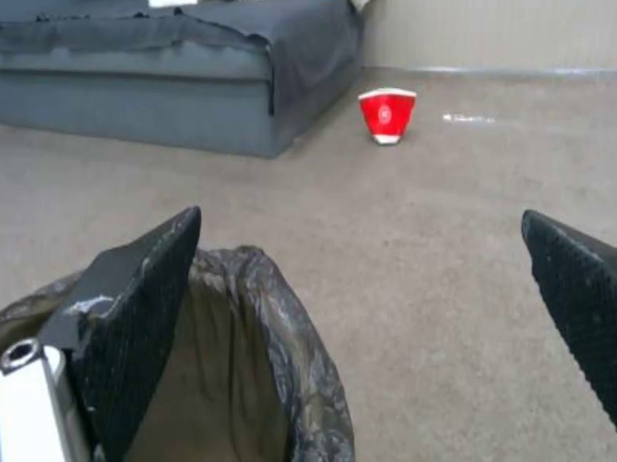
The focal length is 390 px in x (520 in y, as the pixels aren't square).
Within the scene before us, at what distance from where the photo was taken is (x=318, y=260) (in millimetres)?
731

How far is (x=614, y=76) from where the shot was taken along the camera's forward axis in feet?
4.135

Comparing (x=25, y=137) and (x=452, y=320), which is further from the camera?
(x=25, y=137)

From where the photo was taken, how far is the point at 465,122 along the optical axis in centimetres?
111.7

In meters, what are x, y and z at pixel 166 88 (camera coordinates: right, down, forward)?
(-0.403, -0.305, 1.113)

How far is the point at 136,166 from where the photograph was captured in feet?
3.707

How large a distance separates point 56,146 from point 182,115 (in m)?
0.519

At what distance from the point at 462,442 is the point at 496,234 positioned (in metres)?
0.379

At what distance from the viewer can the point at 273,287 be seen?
246 mm

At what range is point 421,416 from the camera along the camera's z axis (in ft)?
1.546

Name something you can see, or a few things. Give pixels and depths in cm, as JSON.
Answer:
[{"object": "red bowl", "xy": [387, 114], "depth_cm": 103.0}, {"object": "sofa", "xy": [174, 81], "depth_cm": 108.8}]

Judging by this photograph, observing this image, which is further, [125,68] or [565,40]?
[565,40]

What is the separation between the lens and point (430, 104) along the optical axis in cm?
123.9

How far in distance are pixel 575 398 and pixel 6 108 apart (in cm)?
186.2

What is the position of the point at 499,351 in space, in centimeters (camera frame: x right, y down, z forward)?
(26.4, 12.5, 53.5)

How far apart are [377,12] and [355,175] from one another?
2.548ft

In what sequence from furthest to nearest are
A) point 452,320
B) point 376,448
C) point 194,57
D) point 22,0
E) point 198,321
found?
1. point 22,0
2. point 194,57
3. point 452,320
4. point 376,448
5. point 198,321

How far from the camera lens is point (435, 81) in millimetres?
1406
